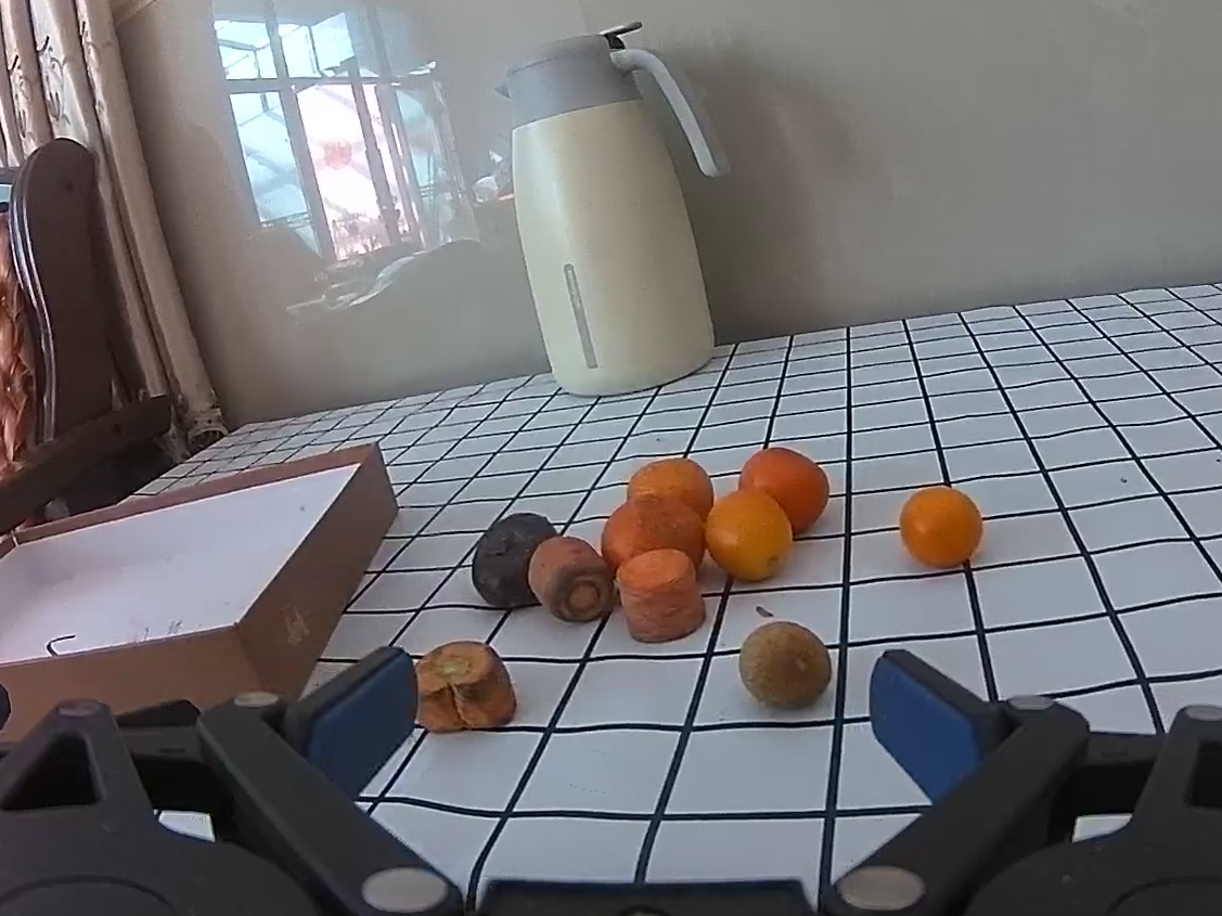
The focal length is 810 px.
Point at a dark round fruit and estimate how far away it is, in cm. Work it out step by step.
Pixel: (505, 546)
Opposite edges: (498, 607), (522, 513)
Apparent size = √((522 - 498)² + (607 - 513)²) = 97 px
Physical size ≈ 4.2 cm
Depth = focal length × physical size / apparent size = 810 × 4.2 / 97 = 35.1 cm
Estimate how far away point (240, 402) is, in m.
0.88
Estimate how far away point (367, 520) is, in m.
0.42
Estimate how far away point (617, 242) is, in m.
0.57
